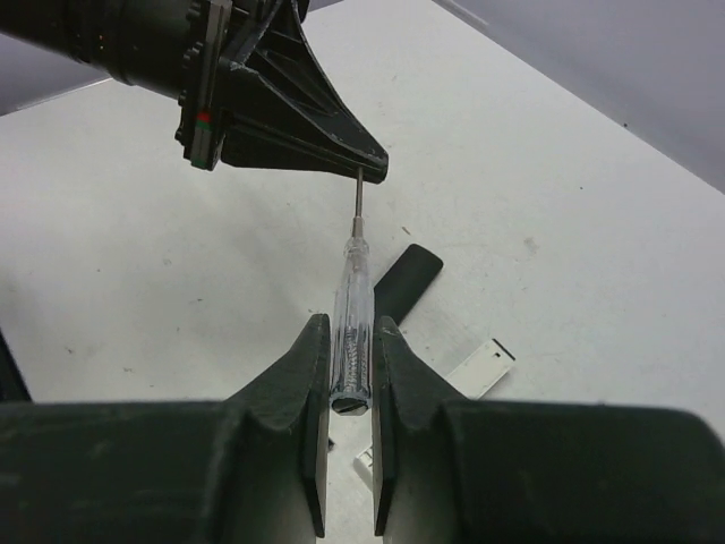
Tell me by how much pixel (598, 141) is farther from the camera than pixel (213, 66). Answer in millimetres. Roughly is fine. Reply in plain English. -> Along the viewing axis, pixel (598, 141) lies beyond pixel (213, 66) by 372 millimeters.
